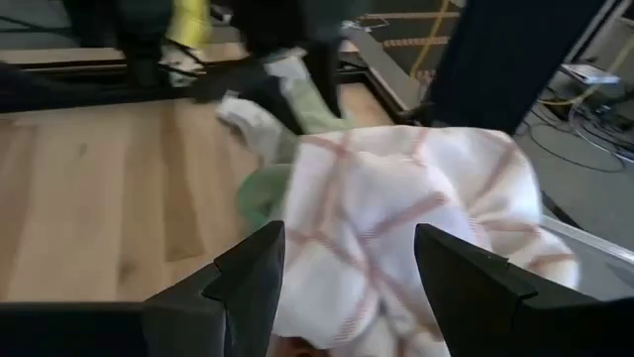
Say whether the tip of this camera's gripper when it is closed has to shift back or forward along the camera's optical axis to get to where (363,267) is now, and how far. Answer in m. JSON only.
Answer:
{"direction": "forward", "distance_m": 0.060}

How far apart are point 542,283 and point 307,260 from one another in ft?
0.397

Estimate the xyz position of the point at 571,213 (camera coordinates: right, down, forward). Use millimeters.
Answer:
(1281, 173, 1624)

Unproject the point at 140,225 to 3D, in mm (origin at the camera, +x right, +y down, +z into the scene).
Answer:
(-197, 50, 350)

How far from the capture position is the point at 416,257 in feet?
0.348

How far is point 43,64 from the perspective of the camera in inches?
20.14

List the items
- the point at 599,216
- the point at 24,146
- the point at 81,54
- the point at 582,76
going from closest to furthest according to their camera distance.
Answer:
the point at 24,146 < the point at 81,54 < the point at 599,216 < the point at 582,76

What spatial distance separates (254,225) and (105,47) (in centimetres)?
47.2

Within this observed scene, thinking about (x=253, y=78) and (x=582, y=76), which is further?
(x=582, y=76)

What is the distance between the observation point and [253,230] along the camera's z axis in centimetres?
36.6

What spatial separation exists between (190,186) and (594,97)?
10.031 feet

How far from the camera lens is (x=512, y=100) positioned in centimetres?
168.5

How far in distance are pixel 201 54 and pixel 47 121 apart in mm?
269

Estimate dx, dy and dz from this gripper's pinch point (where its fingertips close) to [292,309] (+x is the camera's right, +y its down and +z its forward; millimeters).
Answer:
(-25, 49, 57)

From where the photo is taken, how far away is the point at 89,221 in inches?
13.58

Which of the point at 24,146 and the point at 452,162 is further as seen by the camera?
the point at 24,146

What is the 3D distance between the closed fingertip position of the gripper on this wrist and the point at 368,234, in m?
0.063

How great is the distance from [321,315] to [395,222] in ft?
0.200

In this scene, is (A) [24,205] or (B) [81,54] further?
(B) [81,54]

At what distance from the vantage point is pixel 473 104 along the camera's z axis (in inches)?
70.32

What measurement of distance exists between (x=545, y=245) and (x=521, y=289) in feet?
0.469

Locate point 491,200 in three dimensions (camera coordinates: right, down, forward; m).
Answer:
(0.104, 0.013, 0.194)

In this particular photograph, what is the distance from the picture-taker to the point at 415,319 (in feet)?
0.545

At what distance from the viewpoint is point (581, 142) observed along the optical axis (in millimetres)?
2074

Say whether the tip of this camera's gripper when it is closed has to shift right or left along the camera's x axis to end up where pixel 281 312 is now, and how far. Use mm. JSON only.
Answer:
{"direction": "left", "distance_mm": 30}

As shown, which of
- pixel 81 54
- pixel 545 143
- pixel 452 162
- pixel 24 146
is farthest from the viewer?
pixel 545 143

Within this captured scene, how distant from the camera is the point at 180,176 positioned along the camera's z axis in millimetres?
405
